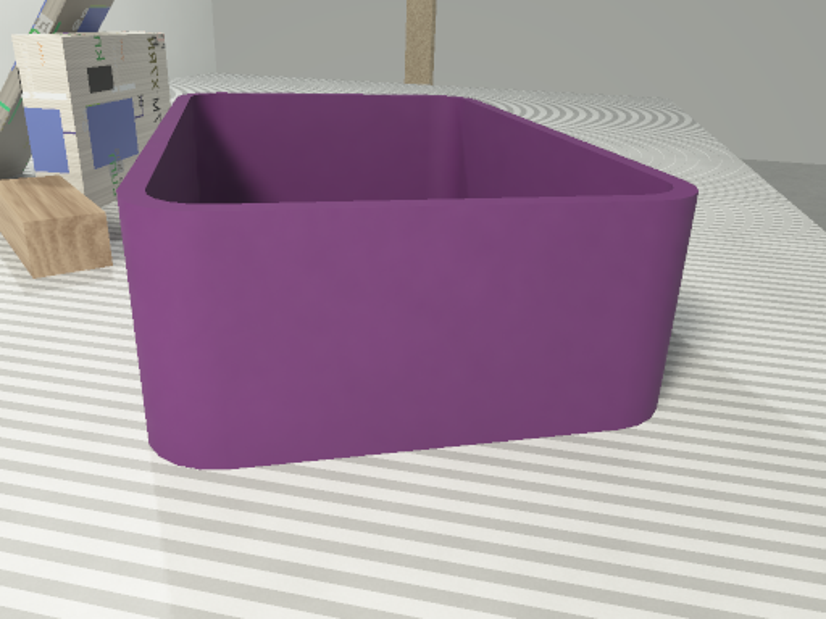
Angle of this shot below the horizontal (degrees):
23
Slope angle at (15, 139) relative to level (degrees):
54
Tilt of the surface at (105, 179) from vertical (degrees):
0
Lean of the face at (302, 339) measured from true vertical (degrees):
0
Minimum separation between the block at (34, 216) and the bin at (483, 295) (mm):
36
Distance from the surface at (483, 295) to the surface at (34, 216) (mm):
259
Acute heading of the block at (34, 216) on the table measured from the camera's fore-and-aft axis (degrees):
38
